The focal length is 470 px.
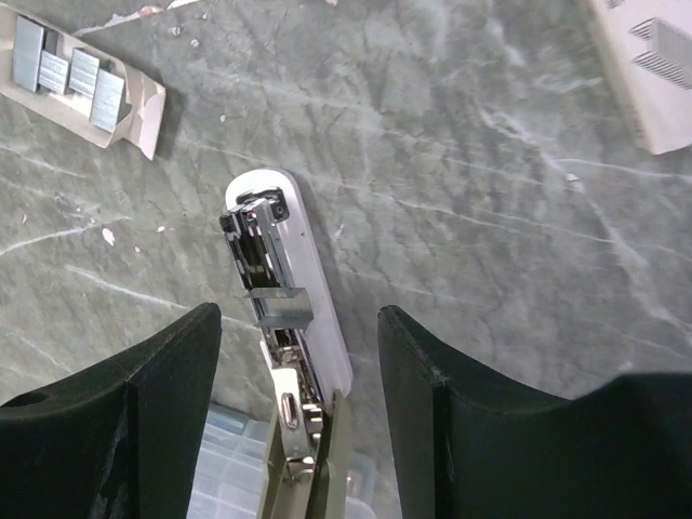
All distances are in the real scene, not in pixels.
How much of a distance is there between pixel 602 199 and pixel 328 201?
98 mm

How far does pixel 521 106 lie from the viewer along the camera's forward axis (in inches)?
6.38

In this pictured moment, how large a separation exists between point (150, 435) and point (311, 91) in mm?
131

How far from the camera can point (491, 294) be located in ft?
0.62

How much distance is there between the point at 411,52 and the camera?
162 millimetres

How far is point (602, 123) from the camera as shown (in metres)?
0.16

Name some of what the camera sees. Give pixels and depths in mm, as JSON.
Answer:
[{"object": "white staple box", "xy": [682, 60], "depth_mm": 131}, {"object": "stapler", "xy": [298, 270], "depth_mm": 182}]

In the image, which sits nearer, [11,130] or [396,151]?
[396,151]

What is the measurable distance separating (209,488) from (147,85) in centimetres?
18.1

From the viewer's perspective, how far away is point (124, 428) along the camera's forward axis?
7.4 centimetres

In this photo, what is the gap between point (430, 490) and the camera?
3.27 inches

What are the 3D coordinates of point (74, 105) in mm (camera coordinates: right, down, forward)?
(-115, -65, 190)

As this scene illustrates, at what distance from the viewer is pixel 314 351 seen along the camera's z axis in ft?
0.59

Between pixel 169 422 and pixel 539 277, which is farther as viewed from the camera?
pixel 539 277

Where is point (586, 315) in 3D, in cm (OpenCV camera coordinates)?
(9.1, 2.1, 18.4)

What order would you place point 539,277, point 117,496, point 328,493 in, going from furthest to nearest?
1. point 539,277
2. point 328,493
3. point 117,496

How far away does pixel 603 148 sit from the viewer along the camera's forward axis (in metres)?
0.16

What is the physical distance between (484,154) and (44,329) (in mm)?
234
